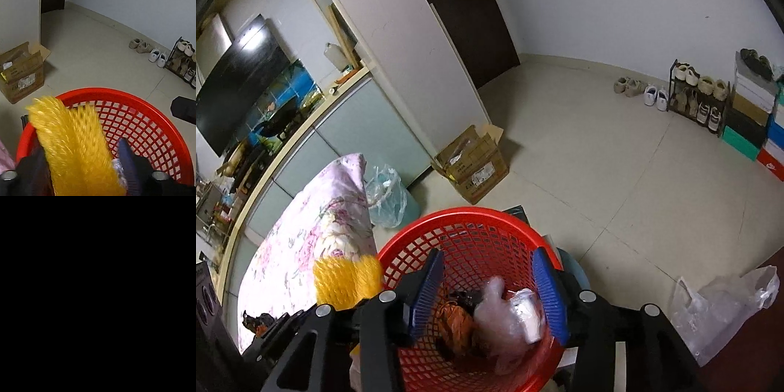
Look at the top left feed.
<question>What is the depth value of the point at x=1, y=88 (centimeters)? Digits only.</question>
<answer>94.4</answer>
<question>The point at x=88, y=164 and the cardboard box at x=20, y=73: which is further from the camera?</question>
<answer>cardboard box at x=20, y=73</answer>
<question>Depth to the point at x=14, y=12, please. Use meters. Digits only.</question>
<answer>0.772</answer>
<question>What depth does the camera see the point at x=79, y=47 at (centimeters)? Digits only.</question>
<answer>150.6</answer>
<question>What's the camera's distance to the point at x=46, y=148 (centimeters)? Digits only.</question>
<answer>11.2</answer>
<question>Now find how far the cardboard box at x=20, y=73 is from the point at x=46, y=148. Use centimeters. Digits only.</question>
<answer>88.1</answer>
